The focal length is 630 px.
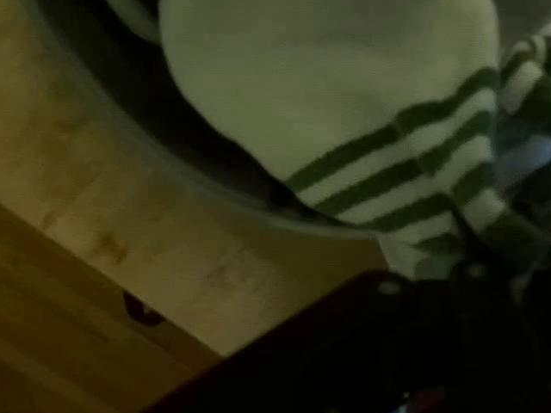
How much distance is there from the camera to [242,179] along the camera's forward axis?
263mm

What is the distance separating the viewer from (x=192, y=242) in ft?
1.378

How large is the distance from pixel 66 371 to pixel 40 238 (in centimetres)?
35.7

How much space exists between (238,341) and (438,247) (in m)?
0.325

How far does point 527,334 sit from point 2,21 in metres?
0.352

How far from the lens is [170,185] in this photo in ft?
1.322

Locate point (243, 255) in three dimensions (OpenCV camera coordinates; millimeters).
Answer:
(-20, 31, 421)

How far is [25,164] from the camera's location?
40.4 cm

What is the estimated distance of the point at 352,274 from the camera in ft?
1.379

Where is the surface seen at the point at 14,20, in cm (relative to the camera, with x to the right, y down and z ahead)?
(-14.1, -10.2, 36.7)

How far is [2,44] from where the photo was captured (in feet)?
1.225

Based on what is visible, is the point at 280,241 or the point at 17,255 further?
the point at 17,255

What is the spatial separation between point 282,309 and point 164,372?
123.6cm

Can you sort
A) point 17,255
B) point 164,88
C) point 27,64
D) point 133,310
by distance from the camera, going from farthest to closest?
point 17,255 > point 133,310 > point 27,64 > point 164,88

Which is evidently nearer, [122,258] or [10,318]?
[122,258]

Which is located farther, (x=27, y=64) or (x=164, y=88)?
(x=27, y=64)

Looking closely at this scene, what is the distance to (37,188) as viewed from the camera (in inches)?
16.16

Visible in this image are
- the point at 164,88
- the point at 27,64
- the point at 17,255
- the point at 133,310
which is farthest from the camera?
the point at 17,255

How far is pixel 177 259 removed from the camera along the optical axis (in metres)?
0.426

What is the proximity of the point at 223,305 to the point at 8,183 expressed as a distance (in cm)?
15.2

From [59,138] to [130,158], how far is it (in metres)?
0.041

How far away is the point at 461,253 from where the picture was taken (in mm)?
141

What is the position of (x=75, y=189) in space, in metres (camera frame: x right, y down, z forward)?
(-0.120, -0.011, 0.409)
